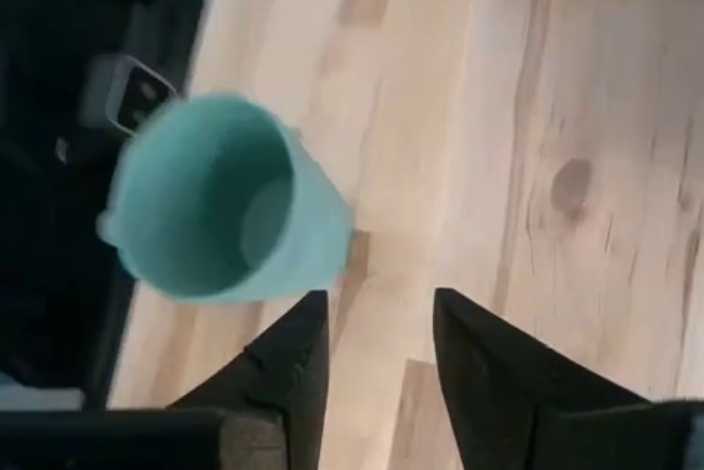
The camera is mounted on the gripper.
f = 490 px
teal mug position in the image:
220,196
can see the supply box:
No.
